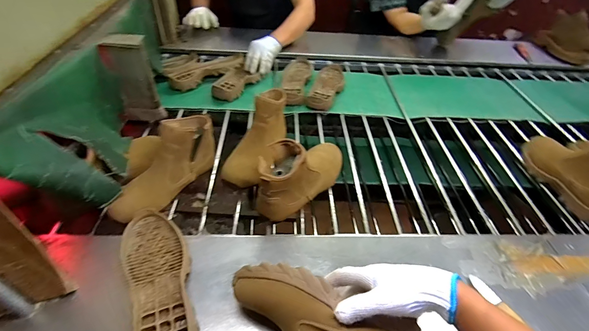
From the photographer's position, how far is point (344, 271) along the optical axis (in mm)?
460

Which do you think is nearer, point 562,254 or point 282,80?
point 562,254

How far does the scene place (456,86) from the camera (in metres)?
1.109

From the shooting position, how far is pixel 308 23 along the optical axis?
4.092 ft

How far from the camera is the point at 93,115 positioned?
2.067ft

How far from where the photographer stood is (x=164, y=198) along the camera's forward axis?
62.3 centimetres

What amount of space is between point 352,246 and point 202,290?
27.7 centimetres

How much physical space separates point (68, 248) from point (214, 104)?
0.548m

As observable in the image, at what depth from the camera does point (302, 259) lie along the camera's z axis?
551 mm

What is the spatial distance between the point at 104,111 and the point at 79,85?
0.098m

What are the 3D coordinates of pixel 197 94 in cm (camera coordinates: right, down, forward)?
(-30.6, -22.3, 96.3)

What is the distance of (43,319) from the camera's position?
47.6 centimetres

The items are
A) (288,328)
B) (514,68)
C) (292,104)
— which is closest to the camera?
(288,328)

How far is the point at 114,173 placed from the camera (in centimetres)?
57.6

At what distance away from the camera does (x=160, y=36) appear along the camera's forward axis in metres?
1.110

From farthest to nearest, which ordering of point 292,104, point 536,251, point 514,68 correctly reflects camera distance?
point 514,68
point 292,104
point 536,251

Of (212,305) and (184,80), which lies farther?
(184,80)

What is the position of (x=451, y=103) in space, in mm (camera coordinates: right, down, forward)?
(543, -216, 1057)

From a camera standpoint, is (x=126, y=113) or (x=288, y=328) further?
(x=126, y=113)

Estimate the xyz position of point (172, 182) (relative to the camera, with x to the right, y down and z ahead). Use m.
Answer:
(-0.254, 0.035, 0.634)

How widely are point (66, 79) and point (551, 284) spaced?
0.972 metres

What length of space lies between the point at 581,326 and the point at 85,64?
3.387 feet

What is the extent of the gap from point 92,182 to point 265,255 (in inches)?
13.32
